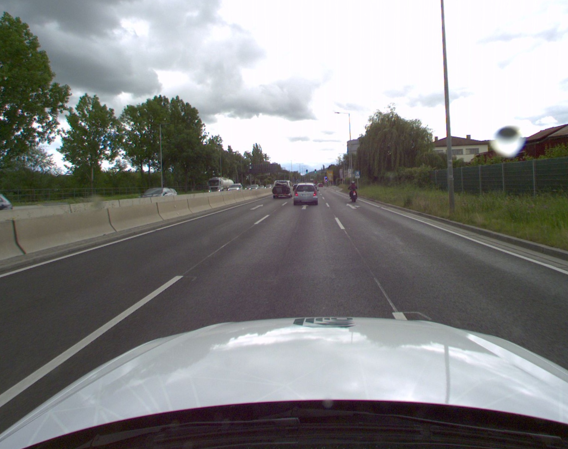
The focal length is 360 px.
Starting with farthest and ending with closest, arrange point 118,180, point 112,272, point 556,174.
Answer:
point 118,180 → point 556,174 → point 112,272

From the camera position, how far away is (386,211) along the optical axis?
1909 cm

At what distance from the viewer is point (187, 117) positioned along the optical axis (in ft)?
235

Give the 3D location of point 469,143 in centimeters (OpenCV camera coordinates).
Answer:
(4060, -1736, 7407)

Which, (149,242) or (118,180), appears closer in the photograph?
(149,242)

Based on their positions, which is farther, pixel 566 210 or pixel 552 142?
pixel 552 142

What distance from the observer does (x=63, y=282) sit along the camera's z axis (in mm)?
6210

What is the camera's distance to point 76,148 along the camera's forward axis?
51.3 meters

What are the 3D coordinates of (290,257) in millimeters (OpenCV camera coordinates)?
(179, 646, 7655)

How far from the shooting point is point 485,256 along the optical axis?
706cm

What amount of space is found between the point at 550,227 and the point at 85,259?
35.8ft

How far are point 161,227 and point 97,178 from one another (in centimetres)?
5341

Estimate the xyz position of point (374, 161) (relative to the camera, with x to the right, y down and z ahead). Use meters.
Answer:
(13.22, -8.90, 50.39)

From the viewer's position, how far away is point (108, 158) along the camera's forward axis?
5672 centimetres

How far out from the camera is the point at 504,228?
939 centimetres

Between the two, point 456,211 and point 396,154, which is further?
point 396,154

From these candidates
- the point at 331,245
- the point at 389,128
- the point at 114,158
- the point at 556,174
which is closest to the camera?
the point at 331,245

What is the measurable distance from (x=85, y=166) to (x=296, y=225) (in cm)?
4742

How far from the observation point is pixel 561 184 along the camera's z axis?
40.5 ft

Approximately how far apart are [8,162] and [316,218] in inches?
1406

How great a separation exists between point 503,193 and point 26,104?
4044cm

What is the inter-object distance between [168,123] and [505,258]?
6775cm

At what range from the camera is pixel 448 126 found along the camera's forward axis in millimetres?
13370
